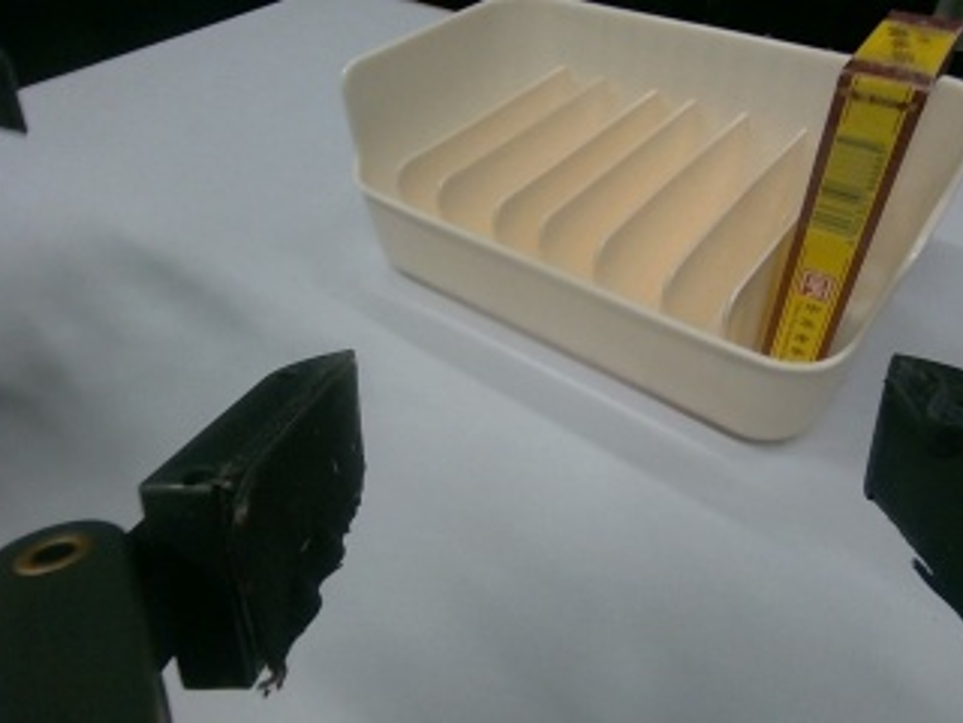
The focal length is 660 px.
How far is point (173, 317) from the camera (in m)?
0.31
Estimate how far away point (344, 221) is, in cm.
35.9
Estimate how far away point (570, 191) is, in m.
0.28
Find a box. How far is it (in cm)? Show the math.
Position in the image: (856, 194)
Opposite edges: (814, 169), (887, 199)
Size in the image = √((887 - 814)² + (199 - 169)²) = 79 px
Real size ≈ 2.3 cm
Depth = focal length · real size / size in the image = 660 · 2.3 / 79 = 19.2 cm
